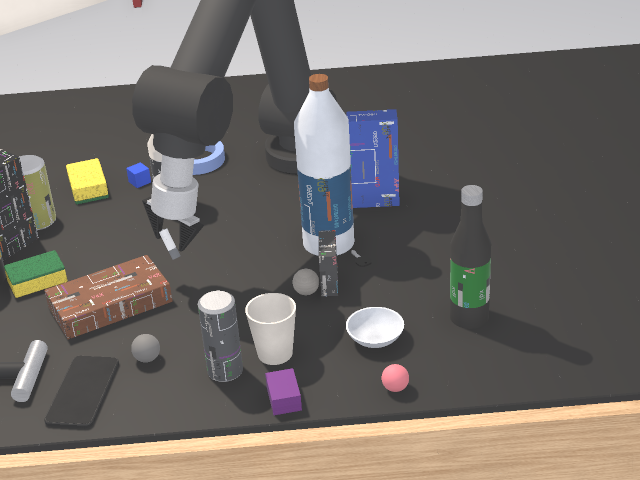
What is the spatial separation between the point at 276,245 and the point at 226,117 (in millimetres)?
313

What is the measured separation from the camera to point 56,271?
75.92 inches

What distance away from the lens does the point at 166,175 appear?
179.6 cm

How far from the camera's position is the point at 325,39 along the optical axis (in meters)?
4.29

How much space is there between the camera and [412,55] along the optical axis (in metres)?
4.14

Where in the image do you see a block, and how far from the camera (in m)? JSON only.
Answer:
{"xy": [283, 391], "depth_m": 1.653}

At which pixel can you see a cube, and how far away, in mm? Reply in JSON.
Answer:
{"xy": [138, 175], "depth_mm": 2174}

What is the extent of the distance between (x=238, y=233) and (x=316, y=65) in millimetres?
2162

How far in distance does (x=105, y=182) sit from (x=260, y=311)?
1.767 ft

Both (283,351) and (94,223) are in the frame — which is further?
(94,223)

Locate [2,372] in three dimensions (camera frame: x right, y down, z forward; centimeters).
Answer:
(-47.1, 19.7, 173.7)

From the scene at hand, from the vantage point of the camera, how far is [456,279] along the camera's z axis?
174.9cm

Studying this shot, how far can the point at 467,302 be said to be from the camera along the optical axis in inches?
69.37

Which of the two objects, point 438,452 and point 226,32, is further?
point 226,32

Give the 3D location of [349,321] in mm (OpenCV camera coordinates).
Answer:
(45, 124, 1781)

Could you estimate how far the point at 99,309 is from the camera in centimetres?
182.4

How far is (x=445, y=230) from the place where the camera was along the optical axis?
6.604 ft

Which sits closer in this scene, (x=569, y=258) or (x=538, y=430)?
(x=538, y=430)

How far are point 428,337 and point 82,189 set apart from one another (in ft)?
2.42
